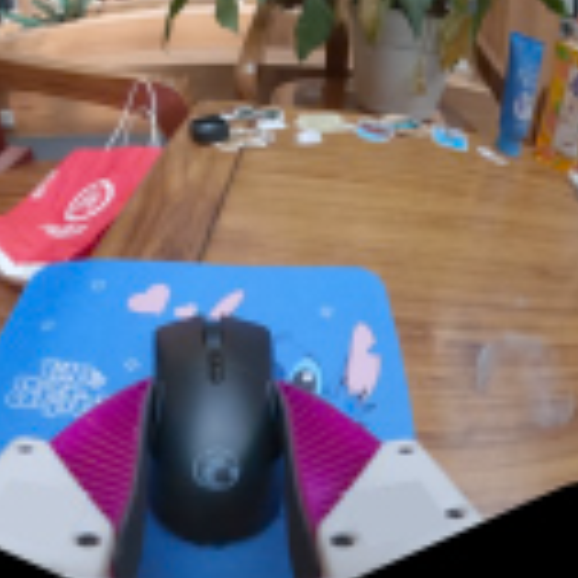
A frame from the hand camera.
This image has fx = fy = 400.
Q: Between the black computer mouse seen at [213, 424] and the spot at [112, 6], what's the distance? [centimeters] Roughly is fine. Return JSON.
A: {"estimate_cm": 344}
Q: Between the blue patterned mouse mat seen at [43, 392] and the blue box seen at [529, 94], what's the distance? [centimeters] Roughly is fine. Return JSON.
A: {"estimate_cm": 57}
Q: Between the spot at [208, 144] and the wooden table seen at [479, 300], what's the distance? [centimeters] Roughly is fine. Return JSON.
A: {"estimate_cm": 31}
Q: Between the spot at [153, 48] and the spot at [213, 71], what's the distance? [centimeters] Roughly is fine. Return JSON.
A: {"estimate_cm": 55}
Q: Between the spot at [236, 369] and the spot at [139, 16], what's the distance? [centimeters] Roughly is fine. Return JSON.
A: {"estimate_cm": 201}
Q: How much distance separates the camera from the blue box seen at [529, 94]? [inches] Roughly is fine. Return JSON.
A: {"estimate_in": 15}
